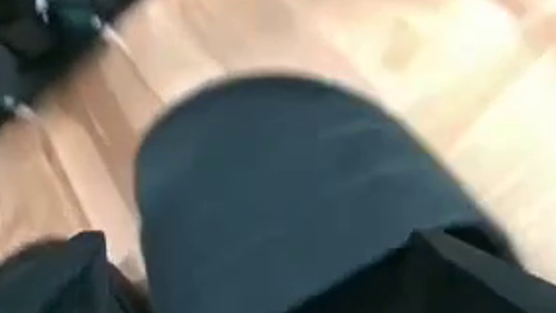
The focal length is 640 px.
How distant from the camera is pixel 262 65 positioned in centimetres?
47.8

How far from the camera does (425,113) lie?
1.326 ft

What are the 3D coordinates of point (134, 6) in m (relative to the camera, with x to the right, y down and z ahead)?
(-0.133, -0.138, 0.577)

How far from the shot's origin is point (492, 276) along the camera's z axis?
9.0 cm

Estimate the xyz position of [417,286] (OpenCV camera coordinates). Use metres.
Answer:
(0.022, 0.021, 0.105)

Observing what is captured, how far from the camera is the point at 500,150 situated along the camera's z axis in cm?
37.5

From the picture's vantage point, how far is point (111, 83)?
0.542m

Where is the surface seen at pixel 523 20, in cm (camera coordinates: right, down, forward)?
(14.8, -8.3, 40.5)

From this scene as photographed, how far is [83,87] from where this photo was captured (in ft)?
1.822

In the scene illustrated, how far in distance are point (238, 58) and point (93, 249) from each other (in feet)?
1.341

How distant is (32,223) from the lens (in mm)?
506

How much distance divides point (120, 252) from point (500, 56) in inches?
11.21

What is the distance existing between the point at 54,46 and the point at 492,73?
375mm

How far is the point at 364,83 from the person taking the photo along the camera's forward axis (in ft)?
1.417

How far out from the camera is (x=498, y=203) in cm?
36.2
